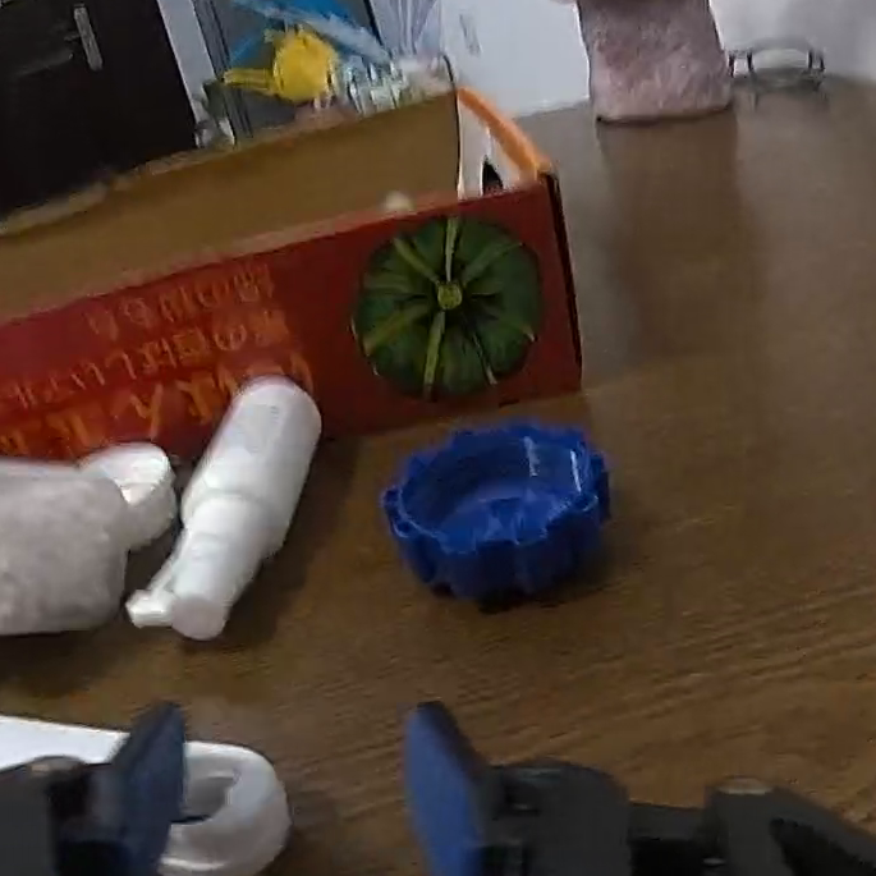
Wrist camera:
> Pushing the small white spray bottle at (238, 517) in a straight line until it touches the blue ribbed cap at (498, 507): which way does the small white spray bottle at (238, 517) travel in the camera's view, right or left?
right
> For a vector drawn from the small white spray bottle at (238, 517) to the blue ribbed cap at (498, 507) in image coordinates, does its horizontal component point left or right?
right
